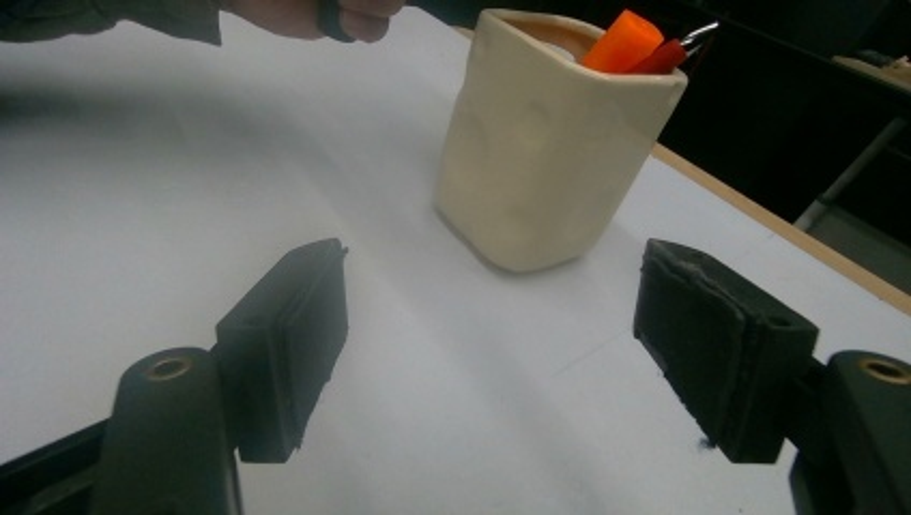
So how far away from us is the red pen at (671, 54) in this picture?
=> around 0.21 meters
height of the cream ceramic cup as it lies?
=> around 0.11 meters
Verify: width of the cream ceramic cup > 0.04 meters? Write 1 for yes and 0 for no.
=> 1
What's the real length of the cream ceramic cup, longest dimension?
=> around 0.13 meters
